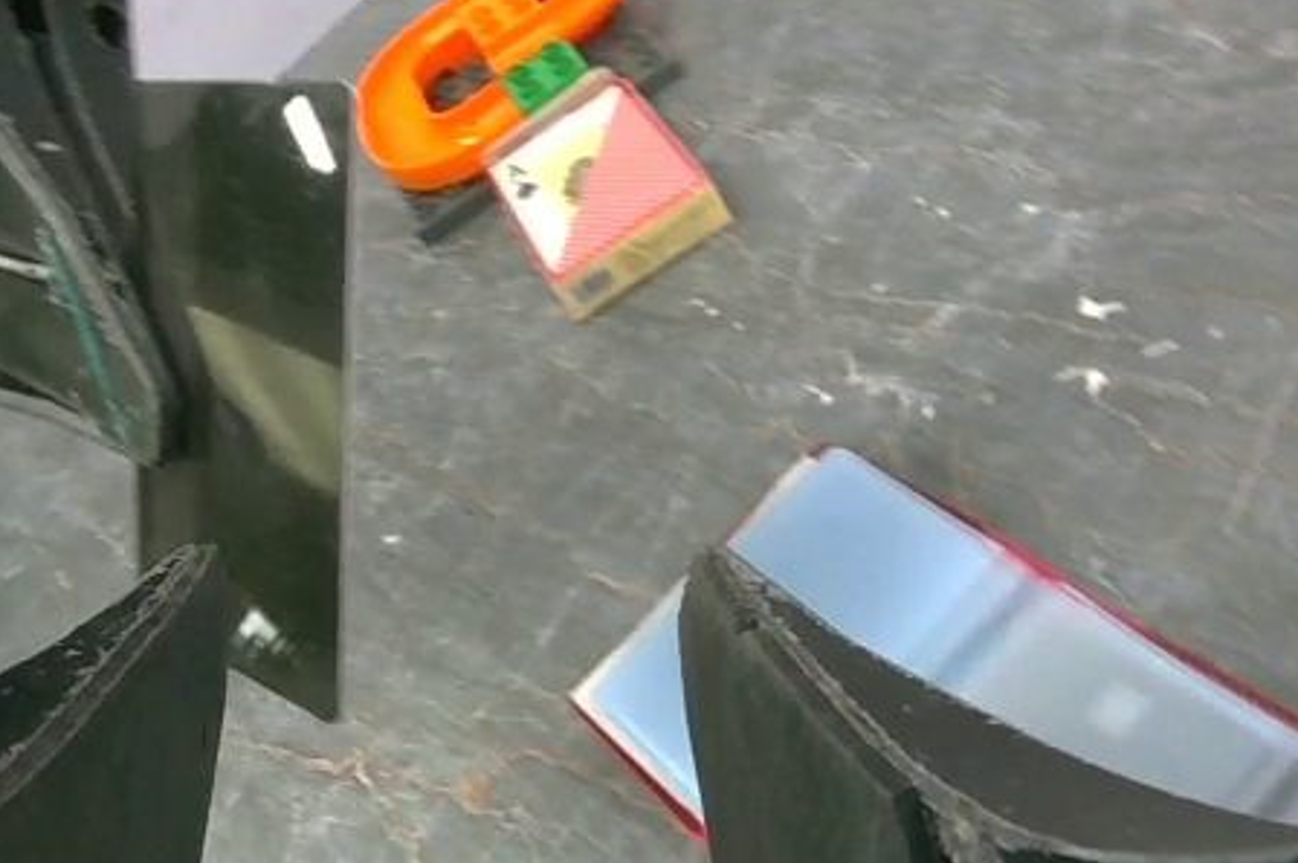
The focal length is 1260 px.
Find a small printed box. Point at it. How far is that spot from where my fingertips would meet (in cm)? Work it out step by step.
Where the fingertips would meet: at (452, 568), depth ≈ 15.0 cm
Small printed box: at (604, 189), depth ≈ 45.1 cm
Forward = object depth − fingertip depth = 45.1 − 15.0 = 30.1 cm
Right of the fingertips ≈ 5.1 cm
Down from the fingertips ≈ -10.2 cm
Distance = √(forward² + right² + down²) = √(30.1² + 5.1² + (-10.2)²) = 32.2 cm
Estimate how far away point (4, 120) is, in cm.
19.5
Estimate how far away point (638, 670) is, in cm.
32.4
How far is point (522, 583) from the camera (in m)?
0.385
